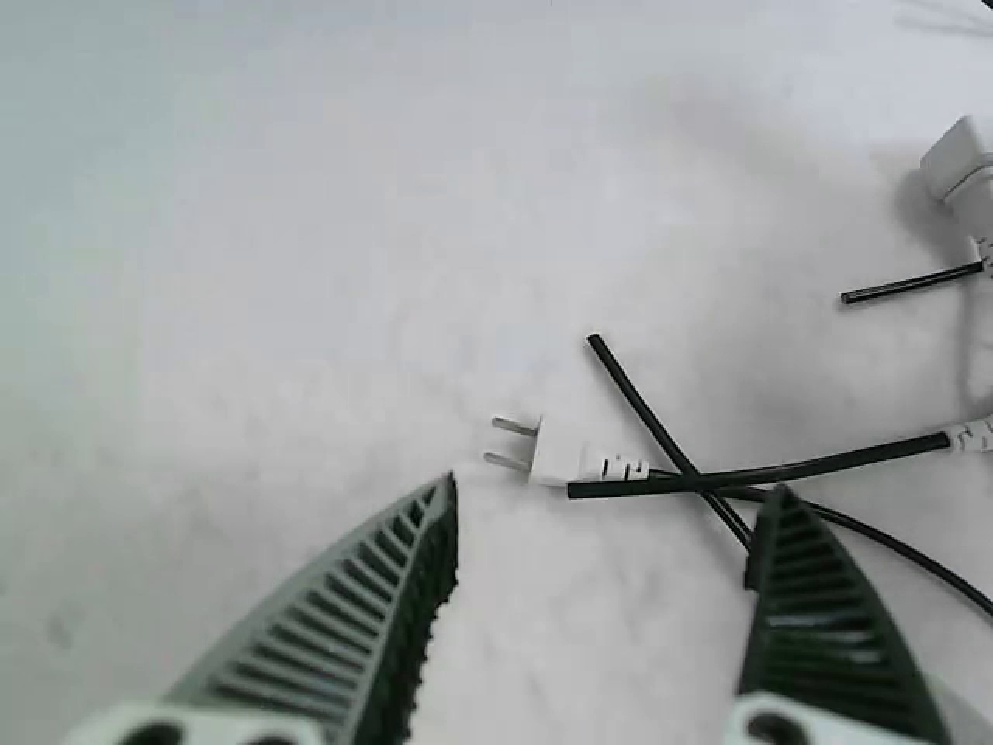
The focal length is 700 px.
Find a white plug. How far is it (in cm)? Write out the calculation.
Position in the image: (563, 458)
Edges: (558, 486), (574, 436)
Apparent span = √((574 - 558)² + (486 - 436)²) = 52 px
True span ≈ 1.8 cm
Distance = focal length · true span / apparent span = 700 · 1.8 / 52 = 24.2 cm
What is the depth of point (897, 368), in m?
0.251
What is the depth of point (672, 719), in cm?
20.4
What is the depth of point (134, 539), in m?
0.230
